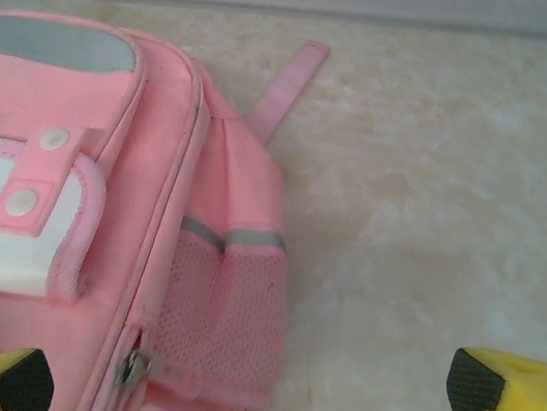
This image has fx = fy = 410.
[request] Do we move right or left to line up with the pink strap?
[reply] Right.
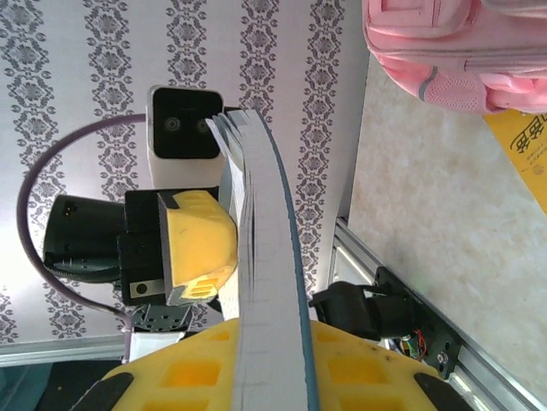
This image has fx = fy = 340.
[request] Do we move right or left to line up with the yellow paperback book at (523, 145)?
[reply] Right.
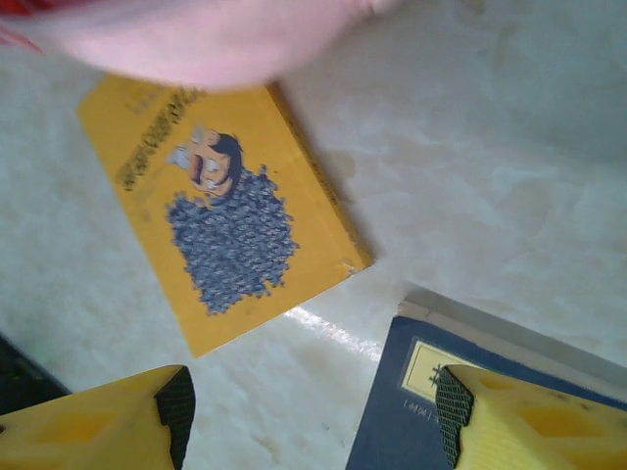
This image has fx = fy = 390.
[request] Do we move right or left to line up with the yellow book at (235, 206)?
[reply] Left.
